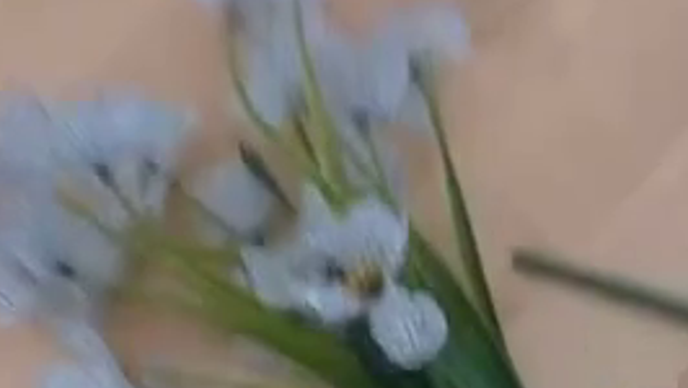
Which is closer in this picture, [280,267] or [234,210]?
[280,267]

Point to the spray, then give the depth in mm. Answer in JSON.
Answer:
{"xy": [249, 244], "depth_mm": 227}

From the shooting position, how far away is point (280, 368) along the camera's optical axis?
0.229 metres

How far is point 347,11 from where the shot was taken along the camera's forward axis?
269 millimetres

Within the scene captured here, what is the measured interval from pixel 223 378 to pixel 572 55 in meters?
0.146

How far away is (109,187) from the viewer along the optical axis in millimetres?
210

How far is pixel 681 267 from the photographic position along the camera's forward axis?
243mm

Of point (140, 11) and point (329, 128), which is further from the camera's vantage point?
point (140, 11)

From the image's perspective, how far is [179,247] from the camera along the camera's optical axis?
22.5 centimetres

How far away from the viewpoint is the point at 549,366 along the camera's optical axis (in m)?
0.232

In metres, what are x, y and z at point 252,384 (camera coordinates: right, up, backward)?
(-0.025, -0.052, -0.229)

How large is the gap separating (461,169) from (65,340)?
12.0 cm

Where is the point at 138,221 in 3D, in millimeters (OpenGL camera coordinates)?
(-51, -7, -218)

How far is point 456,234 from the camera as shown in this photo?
24.5 cm

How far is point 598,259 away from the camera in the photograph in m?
0.243

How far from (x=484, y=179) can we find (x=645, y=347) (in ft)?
0.226
